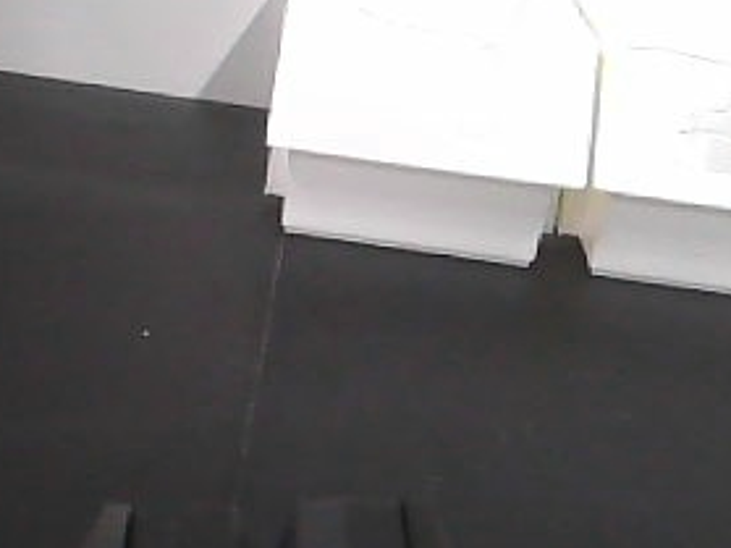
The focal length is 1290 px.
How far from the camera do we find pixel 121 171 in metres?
0.71

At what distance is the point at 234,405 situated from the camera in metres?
0.50

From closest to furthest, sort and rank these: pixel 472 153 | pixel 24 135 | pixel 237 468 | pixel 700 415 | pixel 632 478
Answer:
pixel 237 468, pixel 632 478, pixel 700 415, pixel 472 153, pixel 24 135

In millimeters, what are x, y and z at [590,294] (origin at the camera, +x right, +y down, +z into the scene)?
(110, 10, 648)

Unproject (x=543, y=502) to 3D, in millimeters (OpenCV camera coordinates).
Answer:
(64, 82, 474)

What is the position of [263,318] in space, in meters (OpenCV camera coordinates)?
(-0.045, 0.020, 0.571)

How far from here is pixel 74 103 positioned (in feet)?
2.63

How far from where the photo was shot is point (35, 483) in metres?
0.43

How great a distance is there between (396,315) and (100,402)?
0.16 metres

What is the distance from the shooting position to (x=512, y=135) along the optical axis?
63.5 centimetres

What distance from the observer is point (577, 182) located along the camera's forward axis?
24.85 inches

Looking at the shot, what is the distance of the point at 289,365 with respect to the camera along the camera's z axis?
1.762 ft

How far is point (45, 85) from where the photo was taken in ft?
2.71

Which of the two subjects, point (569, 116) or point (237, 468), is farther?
point (569, 116)

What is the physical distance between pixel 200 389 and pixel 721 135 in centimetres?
31.9

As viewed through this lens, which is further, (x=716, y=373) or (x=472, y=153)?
(x=472, y=153)

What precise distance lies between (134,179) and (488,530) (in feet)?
1.09

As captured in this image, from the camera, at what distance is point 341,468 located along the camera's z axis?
18.65 inches

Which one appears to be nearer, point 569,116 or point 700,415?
point 700,415

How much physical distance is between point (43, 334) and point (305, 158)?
6.85 inches

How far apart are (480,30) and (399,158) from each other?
87 mm

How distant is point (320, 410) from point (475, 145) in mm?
185

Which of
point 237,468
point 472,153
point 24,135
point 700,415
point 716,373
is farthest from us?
point 24,135
